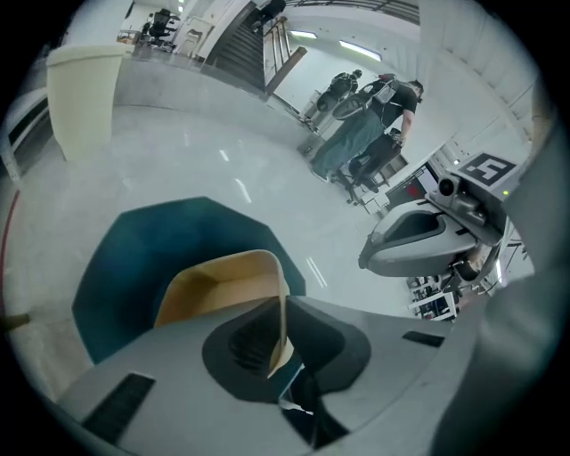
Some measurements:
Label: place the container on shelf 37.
(1) Measure the surface at (309, 146) to the pale glossy floor at (267, 161), straight line. In cm, please. Round it. Tell me briefly.
Solution: Approximately 108cm.
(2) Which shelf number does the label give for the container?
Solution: The label says the container goes on shelf 37.
(3) Figure out whether the pale glossy floor at (267, 161) or the surface at (300, 229) is nearer the camera. Tell me briefly.
Solution: The nearer one is the surface at (300, 229).
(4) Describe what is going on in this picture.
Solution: A gripper holds the edge of a tan container above a dark teal object on a shiny pale floor, with another robot arm and people in a bright workspace behind.
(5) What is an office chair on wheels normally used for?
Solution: It is used for sitting at a desk and rolling around easily while working.
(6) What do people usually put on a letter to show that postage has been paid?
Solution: A postage stamp
(7) How far back from the lens is the surface at (246, 118)? In cm, please. Round it. Tell me briefly.
Solution: About 99cm from the camera.
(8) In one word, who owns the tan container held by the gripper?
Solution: Unknown
